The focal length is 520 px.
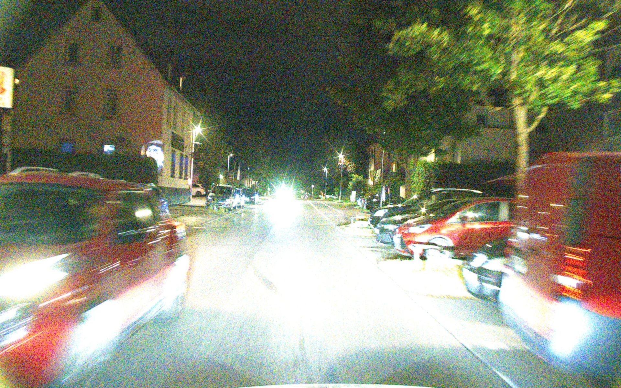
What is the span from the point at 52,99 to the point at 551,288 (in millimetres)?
34569

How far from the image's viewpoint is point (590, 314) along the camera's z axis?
3.57 m

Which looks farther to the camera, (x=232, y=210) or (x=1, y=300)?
(x=232, y=210)

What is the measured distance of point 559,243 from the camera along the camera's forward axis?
12.8ft

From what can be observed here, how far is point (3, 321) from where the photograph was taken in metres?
3.18

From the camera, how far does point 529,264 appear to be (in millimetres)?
4647

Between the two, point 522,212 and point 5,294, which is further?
point 522,212

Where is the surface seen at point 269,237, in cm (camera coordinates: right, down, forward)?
(-151, 146, 1727)

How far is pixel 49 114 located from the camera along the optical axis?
108ft

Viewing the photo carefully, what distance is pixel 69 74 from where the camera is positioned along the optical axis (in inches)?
1306

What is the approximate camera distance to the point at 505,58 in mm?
10155

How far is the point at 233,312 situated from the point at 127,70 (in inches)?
1187

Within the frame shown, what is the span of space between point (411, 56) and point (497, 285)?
193 inches

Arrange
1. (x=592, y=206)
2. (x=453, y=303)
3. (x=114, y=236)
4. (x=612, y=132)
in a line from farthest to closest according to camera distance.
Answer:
(x=612, y=132)
(x=453, y=303)
(x=114, y=236)
(x=592, y=206)

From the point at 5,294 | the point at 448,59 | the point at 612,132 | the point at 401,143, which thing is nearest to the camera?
the point at 5,294

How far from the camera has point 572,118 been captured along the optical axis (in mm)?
29293

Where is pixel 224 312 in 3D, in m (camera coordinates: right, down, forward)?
(-1.15, 1.48, 6.64)

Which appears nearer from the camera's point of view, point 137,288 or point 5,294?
point 5,294

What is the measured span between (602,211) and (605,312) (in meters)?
0.65

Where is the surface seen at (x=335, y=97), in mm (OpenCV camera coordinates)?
(877, -3822, 22539)

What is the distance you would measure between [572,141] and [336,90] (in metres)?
15.4

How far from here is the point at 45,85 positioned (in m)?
33.1

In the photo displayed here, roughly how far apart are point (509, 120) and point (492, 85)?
29.8m
